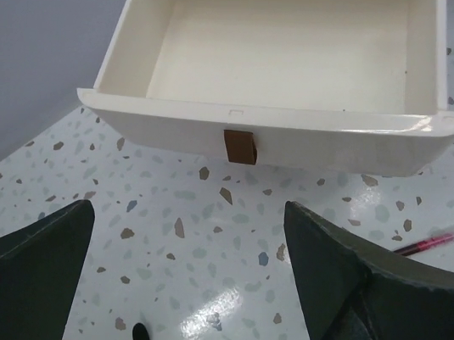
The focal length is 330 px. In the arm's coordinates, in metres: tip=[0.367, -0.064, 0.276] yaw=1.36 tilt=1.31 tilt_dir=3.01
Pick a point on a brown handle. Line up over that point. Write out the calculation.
Brown handle: pixel (240, 146)
Going straight down, the gripper lands at: (259, 273)
Offset right in the picture: about 0.015 m (measured parallel to the ground, though from here the point appears left of the landing spot)
Offset up in the picture: about 0.066 m
Picture right, in the arm's axes = (cos(yaw), sin(yaw)) = (cos(1.36), sin(1.36)) = (0.209, 0.978)
Picture up, in the arm's axes = (-sin(yaw), cos(yaw)) = (-0.978, 0.209)
Move = offset right * picture right + offset up * picture up = 0.015 * (0.209, 0.978) + 0.066 * (-0.978, 0.209) = (-0.061, 0.028) m
New position = tip + move = (0.367, -0.064) + (-0.061, 0.028) = (0.306, -0.036) m
Distance to move = sqrt((-0.061)^2 + 0.028^2) = 0.067 m
Lined up before moving (within 0.02 m)? 0.067 >= 0.02, so no
